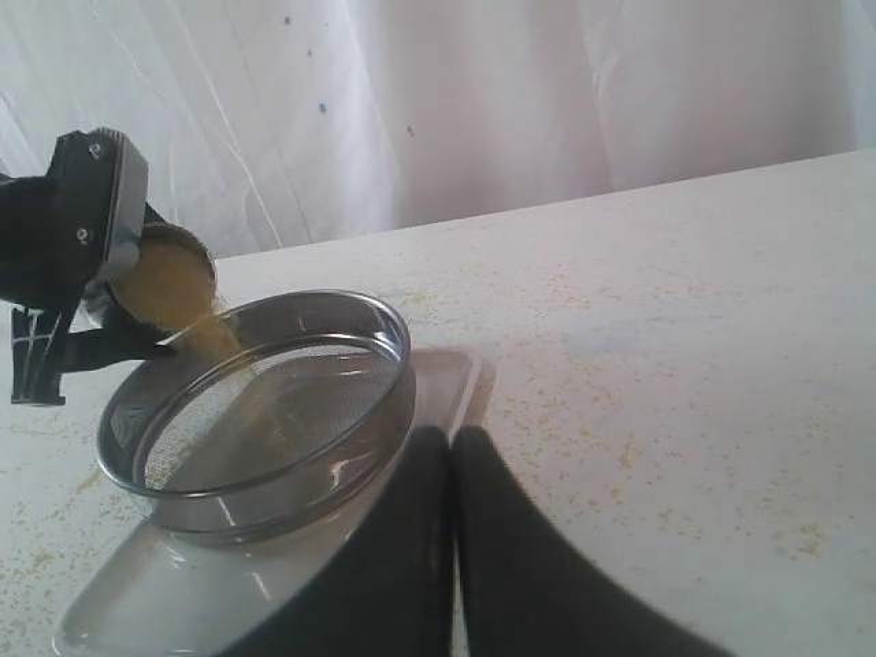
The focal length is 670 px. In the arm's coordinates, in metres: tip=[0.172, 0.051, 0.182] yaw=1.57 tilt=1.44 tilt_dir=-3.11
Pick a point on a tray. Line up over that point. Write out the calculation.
Tray: at (453, 372)
Where the gripper would land: below the image
Gap right in the image ≈ -0.030 m
Gap up in the image ≈ 0.320 m
Image right, in the arm's axes = (cos(yaw), sin(yaw)) = (cos(1.57), sin(1.57)) = (0.001, 1.000)
Image up, in the arm's axes = (-sin(yaw), cos(yaw)) = (-1.000, 0.001)
Move = gap right × image right + gap up × image up = -0.030 × (0.001, 1.000) + 0.320 × (-1.000, 0.001) = (-0.320, -0.030) m
Target = tip + move = (0.172, 0.051) + (-0.320, -0.030) = (-0.148, 0.021) m
Length of the move = √((-0.320)² + (-0.030)²) = 0.321 m
Lined up already (within 0.02 m)? 0.321 ≥ 0.02, so no
